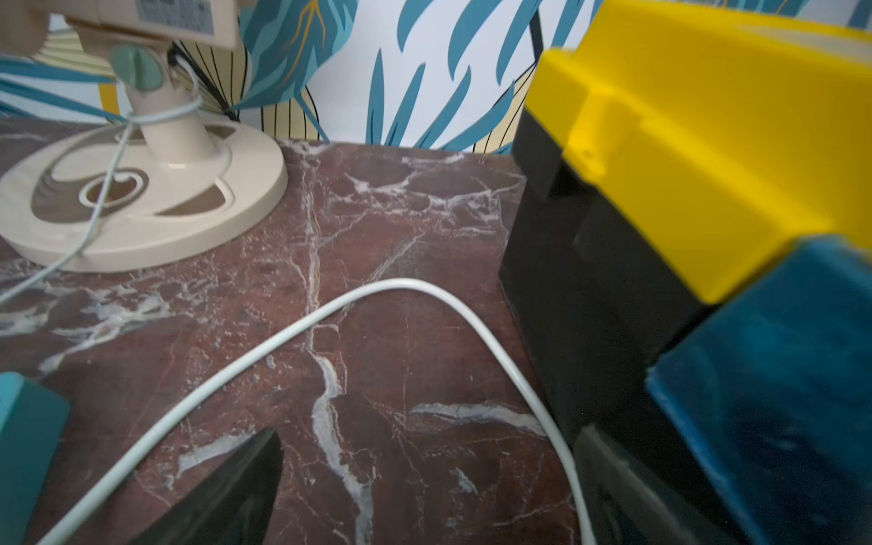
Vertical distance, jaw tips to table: 9 centimeters
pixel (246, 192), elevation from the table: 2 centimeters
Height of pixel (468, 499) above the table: 0 centimeters
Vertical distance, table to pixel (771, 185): 16 centimeters
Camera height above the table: 19 centimeters
